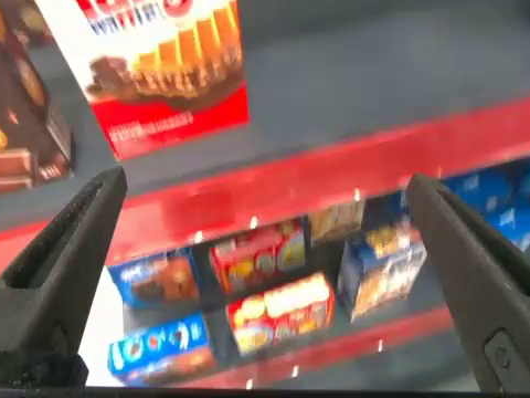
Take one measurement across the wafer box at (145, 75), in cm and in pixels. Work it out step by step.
Actual span ≈ 10.9 cm
Edge pixels: (83, 80), (243, 68)
Span in pixels = √((243 − 83)² + (80 − 68)²) = 160 px
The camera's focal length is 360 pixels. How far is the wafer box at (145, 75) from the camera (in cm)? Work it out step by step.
Distance = focal length × actual span / span in pixels = 360 × 10.9 / 160 = 24.5 cm
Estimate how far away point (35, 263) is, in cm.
8.4
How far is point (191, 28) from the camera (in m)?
0.229
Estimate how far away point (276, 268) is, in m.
0.622
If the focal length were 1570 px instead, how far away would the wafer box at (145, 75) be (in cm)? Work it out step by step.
Distance = focal length × actual span / span in pixels = 1570 × 10.9 / 160 = 107.0 cm
